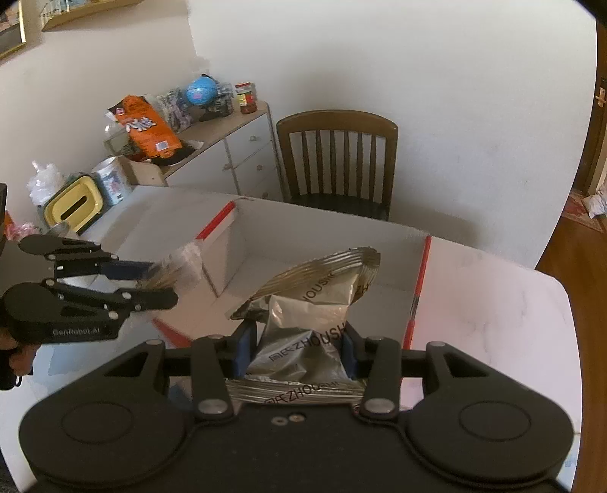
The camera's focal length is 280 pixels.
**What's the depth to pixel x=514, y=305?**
Somewhere near 32.5 centimetres.

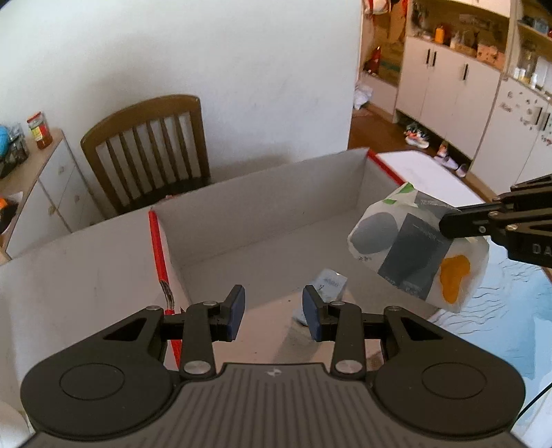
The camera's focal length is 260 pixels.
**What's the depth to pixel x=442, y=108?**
Somewhere near 166.7 centimetres.

